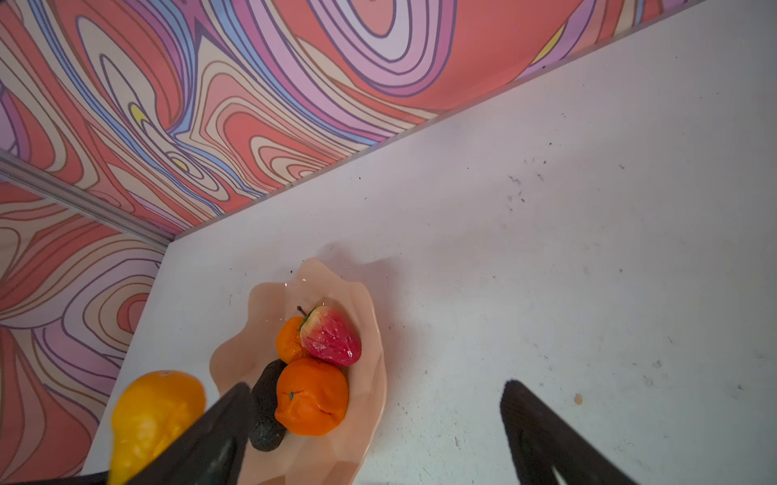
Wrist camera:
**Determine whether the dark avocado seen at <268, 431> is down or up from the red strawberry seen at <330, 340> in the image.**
down

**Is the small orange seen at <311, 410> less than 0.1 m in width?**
yep

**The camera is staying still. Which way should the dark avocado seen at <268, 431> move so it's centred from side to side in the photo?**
right

